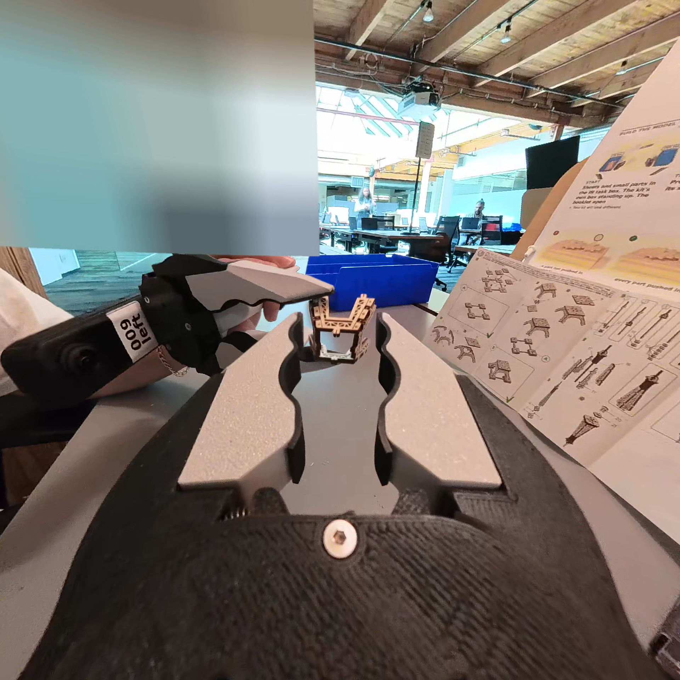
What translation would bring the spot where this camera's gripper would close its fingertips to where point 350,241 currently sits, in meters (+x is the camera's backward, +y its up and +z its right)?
(-4.561, 1.615, 0.178)

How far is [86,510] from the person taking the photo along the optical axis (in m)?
0.204

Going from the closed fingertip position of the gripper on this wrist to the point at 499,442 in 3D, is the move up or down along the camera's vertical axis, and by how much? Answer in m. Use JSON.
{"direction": "down", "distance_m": 0.040}

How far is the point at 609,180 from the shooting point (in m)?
0.357

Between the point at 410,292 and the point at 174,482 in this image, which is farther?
the point at 410,292

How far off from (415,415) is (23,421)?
0.457 metres

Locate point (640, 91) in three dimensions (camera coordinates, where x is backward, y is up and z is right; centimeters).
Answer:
(-36.8, 32.1, 38.8)

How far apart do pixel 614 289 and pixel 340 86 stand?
5.818 meters

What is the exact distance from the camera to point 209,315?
0.212 metres

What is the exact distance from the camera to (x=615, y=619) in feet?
0.145

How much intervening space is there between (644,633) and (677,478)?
111 mm

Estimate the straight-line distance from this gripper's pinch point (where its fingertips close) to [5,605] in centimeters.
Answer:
24.0

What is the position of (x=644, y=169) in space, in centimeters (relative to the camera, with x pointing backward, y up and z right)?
(-33.0, 19.8, 35.3)

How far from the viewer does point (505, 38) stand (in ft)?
13.168

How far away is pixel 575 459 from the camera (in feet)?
0.857

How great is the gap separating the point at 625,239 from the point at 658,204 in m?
0.042

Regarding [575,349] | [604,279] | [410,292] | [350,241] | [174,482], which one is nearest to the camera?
[174,482]

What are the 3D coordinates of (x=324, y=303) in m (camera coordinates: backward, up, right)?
(-0.159, 0.020, -0.009)

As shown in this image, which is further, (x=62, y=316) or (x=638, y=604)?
(x=62, y=316)

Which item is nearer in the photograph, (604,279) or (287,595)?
(287,595)

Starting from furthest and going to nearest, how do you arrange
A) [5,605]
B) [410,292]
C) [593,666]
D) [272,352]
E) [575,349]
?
[410,292] > [575,349] > [5,605] > [272,352] > [593,666]

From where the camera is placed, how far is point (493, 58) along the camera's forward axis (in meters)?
4.647

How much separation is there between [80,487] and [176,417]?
0.233m

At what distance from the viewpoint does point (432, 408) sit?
0.263 ft

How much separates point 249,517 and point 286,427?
24mm

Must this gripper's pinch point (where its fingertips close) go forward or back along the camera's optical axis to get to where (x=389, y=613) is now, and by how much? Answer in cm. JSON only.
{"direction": "back", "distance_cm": 11.1}

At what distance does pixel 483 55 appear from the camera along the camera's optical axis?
14.999 feet
